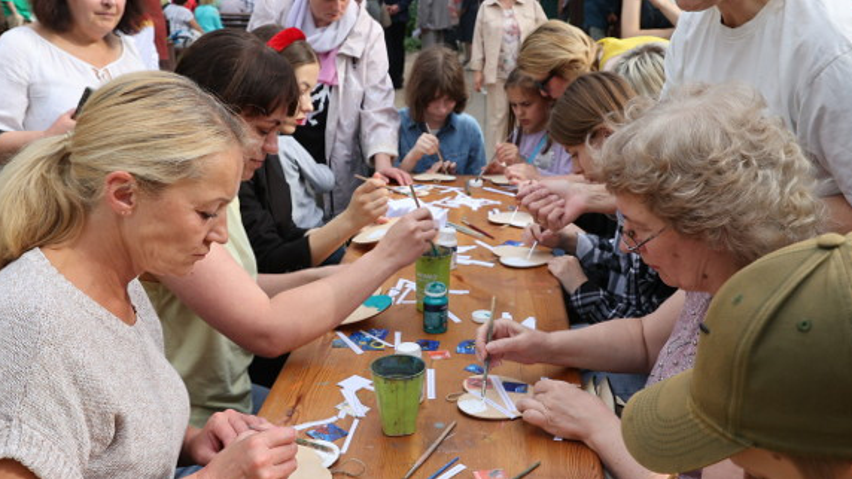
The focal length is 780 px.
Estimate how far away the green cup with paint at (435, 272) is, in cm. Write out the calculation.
Edge pixels: (431, 246), (422, 308)
Real size ≈ 20.9 cm
Apparent size = √((431 − 422)² + (308 − 246)²) = 63 px
Depth = focal length × real size ÷ apparent size = 780 × 20.9 ÷ 63 = 258.8 cm
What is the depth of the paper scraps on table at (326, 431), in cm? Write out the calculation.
Edge pixels: (305, 431), (349, 433)
Real size ≈ 10.5 cm
Apparent size = √((349 − 305)² + (433 − 431)²) = 44 px
Depth = focal length × real size ÷ apparent size = 780 × 10.5 ÷ 44 = 186.1 cm
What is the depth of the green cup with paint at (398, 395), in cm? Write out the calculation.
Edge pixels: (396, 353), (407, 436)
Real size ≈ 19.3 cm
Apparent size = √((407 − 396)² + (436 − 353)²) = 84 px
Depth = focal length × real size ÷ apparent size = 780 × 19.3 ÷ 84 = 179.2 cm
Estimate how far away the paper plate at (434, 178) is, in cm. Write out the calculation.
Edge pixels: (412, 177), (456, 179)
Real size ≈ 26.0 cm
Apparent size = √((456 − 412)² + (179 − 177)²) = 44 px
Depth = focal length × real size ÷ apparent size = 780 × 26.0 ÷ 44 = 460.9 cm
